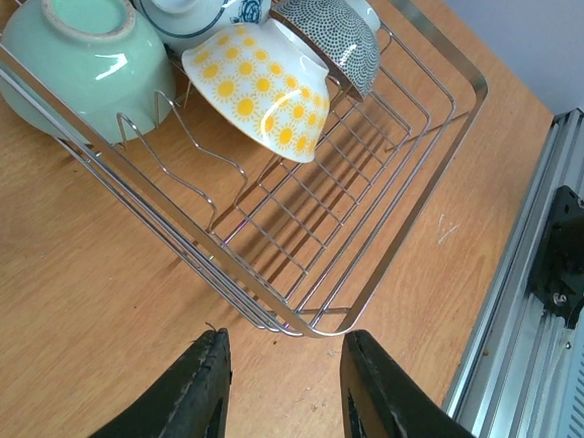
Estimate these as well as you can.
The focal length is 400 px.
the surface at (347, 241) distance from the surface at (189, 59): 0.173 meters
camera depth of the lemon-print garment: not in this picture
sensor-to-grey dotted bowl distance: 0.303 meters
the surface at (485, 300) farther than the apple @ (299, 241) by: no apple in view
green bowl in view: yes
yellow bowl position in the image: (262, 89)
